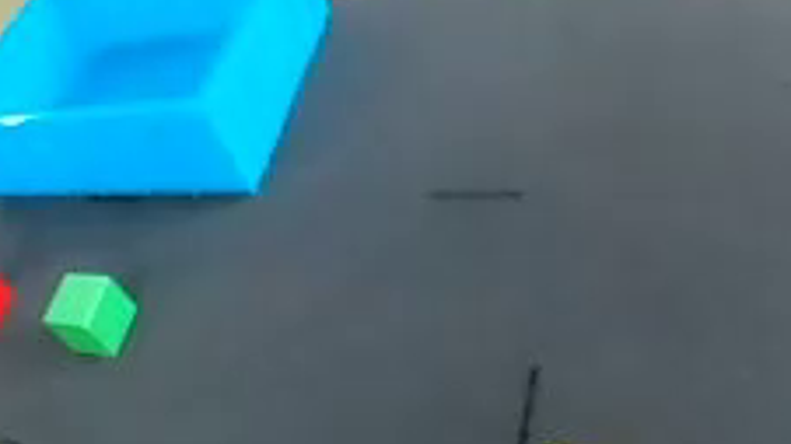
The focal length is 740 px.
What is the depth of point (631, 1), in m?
0.393
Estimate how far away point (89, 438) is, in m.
0.336
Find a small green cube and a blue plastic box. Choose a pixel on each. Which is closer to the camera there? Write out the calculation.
Small green cube: pixel (89, 316), depth ≈ 35.0 cm
Blue plastic box: pixel (141, 75), depth ≈ 52.8 cm
Depths: 35.0 < 52.8
Closer: small green cube
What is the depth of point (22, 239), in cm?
45.9
